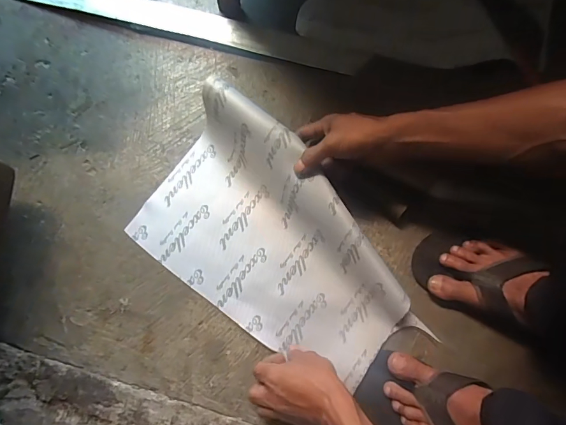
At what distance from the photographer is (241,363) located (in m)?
0.542

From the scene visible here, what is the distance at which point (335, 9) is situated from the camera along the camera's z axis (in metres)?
0.659

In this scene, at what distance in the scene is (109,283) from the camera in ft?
1.865

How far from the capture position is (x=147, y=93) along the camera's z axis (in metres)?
0.629

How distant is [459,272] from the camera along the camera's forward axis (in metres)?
0.534

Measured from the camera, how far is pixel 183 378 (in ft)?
1.777

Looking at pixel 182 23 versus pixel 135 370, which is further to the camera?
pixel 182 23

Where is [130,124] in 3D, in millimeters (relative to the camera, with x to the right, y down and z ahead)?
(-244, -141, 618)

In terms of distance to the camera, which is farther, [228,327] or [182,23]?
[182,23]

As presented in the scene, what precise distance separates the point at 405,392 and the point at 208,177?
411 mm

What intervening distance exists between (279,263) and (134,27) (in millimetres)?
461

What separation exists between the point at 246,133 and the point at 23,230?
1.216ft

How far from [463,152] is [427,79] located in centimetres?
22.9

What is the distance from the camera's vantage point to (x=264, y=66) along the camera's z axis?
0.632 m

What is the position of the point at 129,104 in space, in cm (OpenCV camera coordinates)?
(-25.0, -17.4, 62.5)

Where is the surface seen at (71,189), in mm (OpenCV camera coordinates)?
(-326, -36, 594)

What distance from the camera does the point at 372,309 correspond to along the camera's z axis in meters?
0.548

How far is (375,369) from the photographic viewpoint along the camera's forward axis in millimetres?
535

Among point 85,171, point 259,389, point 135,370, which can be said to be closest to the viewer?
point 259,389

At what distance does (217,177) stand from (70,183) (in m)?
0.227

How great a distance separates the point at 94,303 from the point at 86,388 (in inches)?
4.52

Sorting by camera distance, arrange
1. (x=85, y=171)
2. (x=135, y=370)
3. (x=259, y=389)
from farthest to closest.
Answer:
(x=85, y=171) > (x=135, y=370) > (x=259, y=389)
